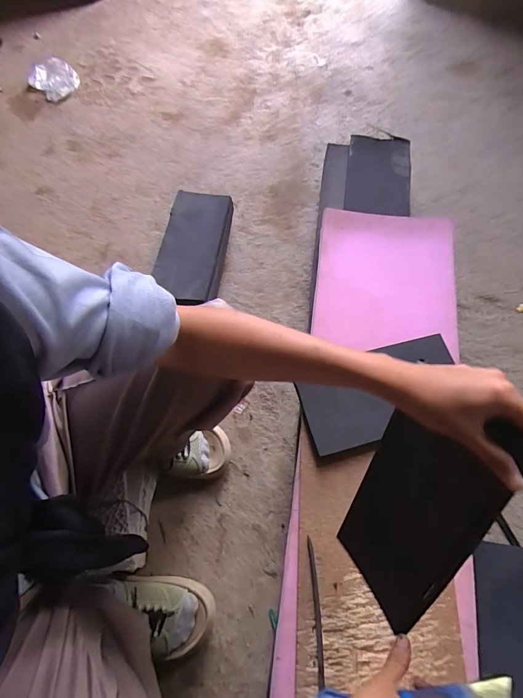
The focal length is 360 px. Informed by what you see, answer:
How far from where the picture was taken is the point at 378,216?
0.783 metres

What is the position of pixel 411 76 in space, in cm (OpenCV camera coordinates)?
(46.8, -85.0, 111.7)

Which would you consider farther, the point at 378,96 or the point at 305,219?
the point at 378,96

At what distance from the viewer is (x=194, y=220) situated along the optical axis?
806 mm

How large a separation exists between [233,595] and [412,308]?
600 mm

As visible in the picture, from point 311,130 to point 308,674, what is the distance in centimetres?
119.8

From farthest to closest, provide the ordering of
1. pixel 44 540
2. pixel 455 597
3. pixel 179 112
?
pixel 179 112 > pixel 455 597 > pixel 44 540

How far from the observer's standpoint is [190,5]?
51.58 inches

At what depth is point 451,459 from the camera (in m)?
0.312

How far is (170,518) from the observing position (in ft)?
2.076

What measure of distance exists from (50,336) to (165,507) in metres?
0.494

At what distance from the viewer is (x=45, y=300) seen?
0.237m

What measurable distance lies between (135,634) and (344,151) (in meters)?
1.030

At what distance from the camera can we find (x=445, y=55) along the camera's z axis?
1139mm

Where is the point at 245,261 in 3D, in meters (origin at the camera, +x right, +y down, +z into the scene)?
(-0.039, -0.209, 0.854)

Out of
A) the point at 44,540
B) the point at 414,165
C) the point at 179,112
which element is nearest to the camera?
the point at 44,540

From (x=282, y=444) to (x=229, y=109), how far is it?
1012 millimetres

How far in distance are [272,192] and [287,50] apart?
63.2 centimetres

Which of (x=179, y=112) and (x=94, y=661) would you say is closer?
(x=94, y=661)

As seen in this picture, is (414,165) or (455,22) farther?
(455,22)

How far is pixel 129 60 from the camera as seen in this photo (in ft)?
3.862

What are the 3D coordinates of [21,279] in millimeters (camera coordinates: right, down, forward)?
(-153, -44, 227)

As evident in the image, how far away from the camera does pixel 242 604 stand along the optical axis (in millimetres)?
586
